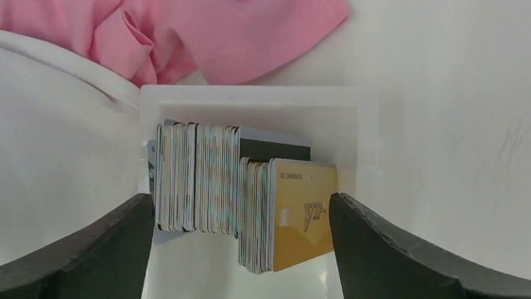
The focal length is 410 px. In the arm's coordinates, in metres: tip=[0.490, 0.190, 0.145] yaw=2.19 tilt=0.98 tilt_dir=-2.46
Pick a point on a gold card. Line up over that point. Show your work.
Gold card: pixel (306, 181)
Spot straight below the gripper: (251, 197)
Gap right in the picture: about 0.028 m
Gap up in the picture: about 0.008 m
Picture right, in the arm's axes = (cos(yaw), sin(yaw)) = (cos(2.19), sin(2.19)) = (-0.580, 0.814)
Picture up, in the arm's axes = (-sin(yaw), cos(yaw)) = (-0.814, -0.580)
Move = gap right * picture right + gap up * picture up = 0.028 * (-0.580, 0.814) + 0.008 * (-0.814, -0.580) = (-0.023, 0.018) m
Target = tip + move = (0.490, 0.190) + (-0.023, 0.018) = (0.467, 0.208) m
Distance to move = sqrt((-0.023)^2 + 0.018^2) = 0.029 m
Lined up to begin with (within 0.02 m)? 0.029 >= 0.02, so no
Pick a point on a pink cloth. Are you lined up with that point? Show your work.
Pink cloth: pixel (170, 1)
Spot straight below the gripper: (251, 197)
Gap right in the picture: about -0.052 m
Gap up in the picture: about 0.118 m
Picture right, in the arm's axes = (cos(yaw), sin(yaw)) = (cos(2.19), sin(2.19)) = (-0.580, 0.814)
Picture up, in the arm's axes = (-sin(yaw), cos(yaw)) = (-0.814, -0.580)
Move = gap right * picture right + gap up * picture up = -0.052 * (-0.580, 0.814) + 0.118 * (-0.814, -0.580) = (-0.066, -0.111) m
Target = tip + move = (0.490, 0.190) + (-0.066, -0.111) = (0.424, 0.079) m
Distance to move = sqrt((-0.066)^2 + (-0.111)^2) = 0.129 m
Lined up (within 0.02 m)? 0.129 >= 0.02, so no
